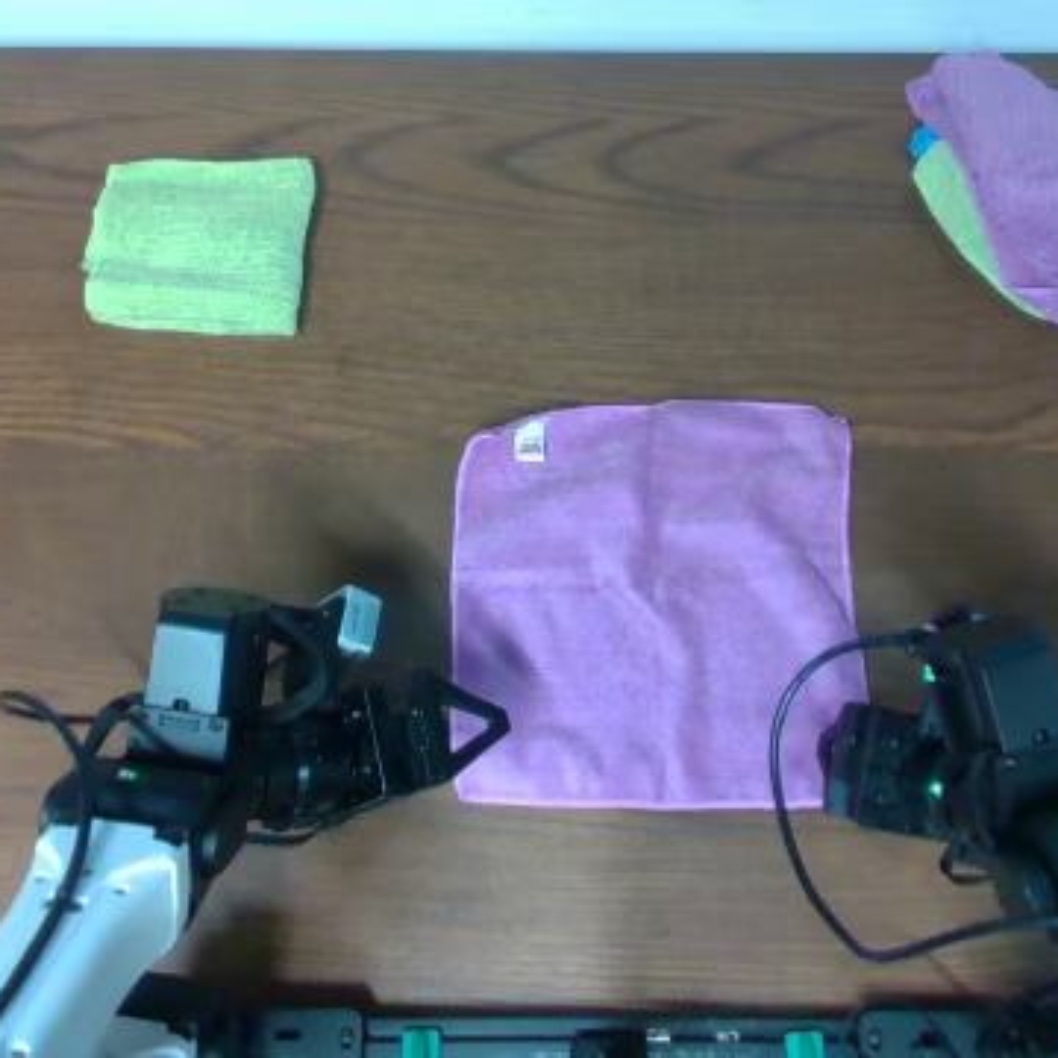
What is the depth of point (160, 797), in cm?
62.3
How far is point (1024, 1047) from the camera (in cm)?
69.5
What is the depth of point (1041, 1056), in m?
0.673
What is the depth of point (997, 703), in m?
0.629
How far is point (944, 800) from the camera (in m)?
0.705
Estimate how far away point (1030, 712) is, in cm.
63.2
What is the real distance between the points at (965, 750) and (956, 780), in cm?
5.4
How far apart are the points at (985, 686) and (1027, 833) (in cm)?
7.0
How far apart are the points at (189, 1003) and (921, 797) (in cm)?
40.1
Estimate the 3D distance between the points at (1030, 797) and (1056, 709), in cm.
4.3
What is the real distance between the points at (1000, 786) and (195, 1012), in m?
0.415
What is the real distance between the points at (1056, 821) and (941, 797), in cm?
11.7
